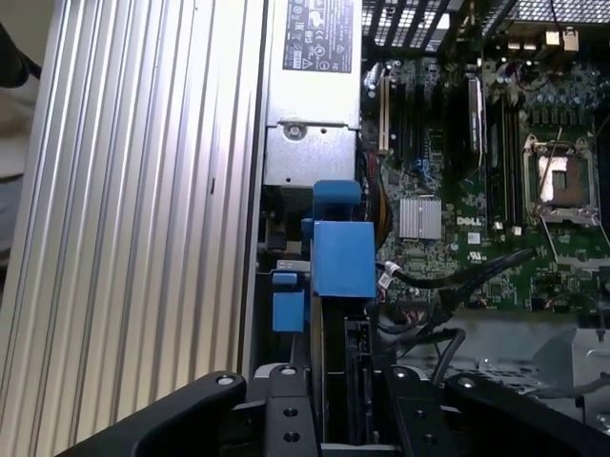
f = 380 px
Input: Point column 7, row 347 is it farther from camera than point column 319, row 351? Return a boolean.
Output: True
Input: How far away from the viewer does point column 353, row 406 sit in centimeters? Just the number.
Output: 11.2
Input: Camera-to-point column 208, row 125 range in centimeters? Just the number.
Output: 44.0
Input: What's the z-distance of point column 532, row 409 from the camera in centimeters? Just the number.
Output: 9.4
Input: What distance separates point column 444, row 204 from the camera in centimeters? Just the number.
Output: 40.3
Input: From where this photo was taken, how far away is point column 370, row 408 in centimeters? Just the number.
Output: 11.1
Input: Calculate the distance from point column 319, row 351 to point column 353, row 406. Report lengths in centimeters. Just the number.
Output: 1.9
